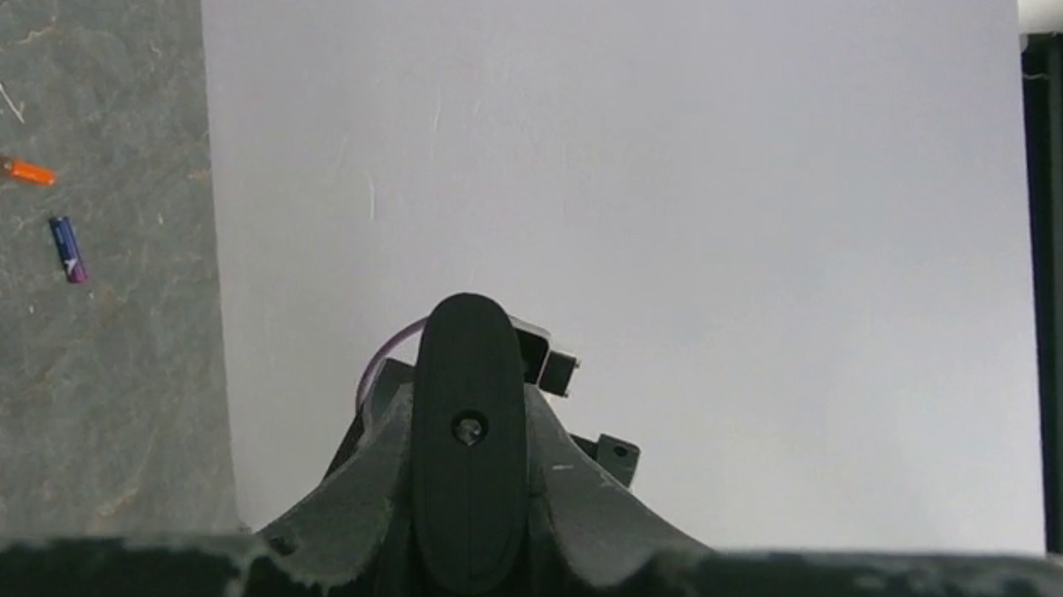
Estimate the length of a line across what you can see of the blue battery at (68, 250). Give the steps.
Actual size ≈ 4.4 cm
Endpoints: (57, 216), (79, 282)
Apparent size = √((79 - 57)² + (282 - 216)²) = 70 px
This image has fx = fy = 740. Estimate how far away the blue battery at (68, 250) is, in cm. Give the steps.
Distance = focal length · actual size / apparent size = 740 · 4.4 / 70 = 46.5 cm
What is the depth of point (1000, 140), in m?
0.83
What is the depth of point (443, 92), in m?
0.82
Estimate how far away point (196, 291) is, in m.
0.70
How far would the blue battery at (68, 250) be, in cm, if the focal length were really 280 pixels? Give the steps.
Distance = focal length · actual size / apparent size = 280 · 4.4 / 70 = 17.6 cm
